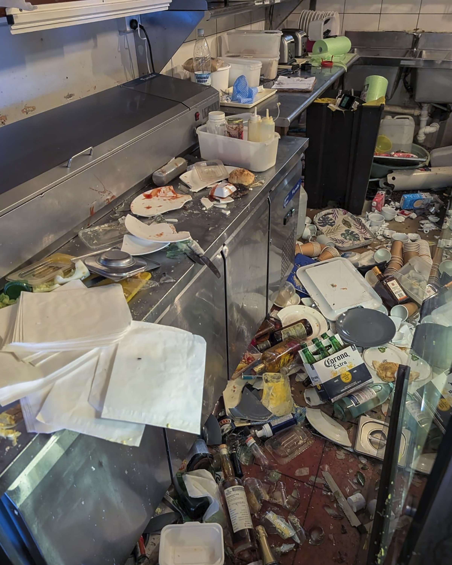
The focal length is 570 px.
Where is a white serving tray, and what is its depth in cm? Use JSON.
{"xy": [337, 286], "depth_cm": 231.8}
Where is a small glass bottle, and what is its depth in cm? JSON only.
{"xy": [237, 507], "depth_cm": 158.3}
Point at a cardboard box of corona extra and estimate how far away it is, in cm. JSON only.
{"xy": [338, 374], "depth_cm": 190.2}
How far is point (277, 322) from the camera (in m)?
2.165
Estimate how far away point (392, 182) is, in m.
3.085
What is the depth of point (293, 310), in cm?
224.4
